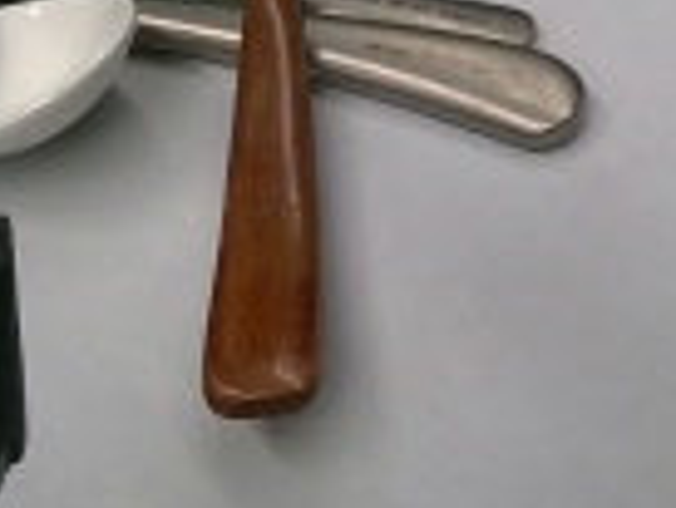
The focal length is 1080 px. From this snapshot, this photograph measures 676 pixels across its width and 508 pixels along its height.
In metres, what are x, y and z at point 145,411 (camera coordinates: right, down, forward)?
(-0.028, 0.023, 0.159)

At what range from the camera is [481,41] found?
0.187 metres

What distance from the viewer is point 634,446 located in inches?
5.63

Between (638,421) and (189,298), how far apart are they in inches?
2.76

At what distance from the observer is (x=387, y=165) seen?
180 mm

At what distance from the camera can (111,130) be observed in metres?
0.196

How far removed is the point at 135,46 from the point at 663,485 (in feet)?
0.420

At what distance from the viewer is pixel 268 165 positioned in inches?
6.64

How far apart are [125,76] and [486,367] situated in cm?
9.3

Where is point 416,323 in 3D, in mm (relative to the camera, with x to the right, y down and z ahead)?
(12, 10, 160)

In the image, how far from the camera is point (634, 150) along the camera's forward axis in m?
0.173

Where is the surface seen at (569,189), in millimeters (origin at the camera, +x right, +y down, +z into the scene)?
(37, -10, 170)

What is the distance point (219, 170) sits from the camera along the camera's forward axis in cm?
18.6

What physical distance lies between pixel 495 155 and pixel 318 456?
0.195ft

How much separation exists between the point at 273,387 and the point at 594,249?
0.180 ft

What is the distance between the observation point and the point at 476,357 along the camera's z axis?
155mm

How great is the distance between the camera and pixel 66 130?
198mm
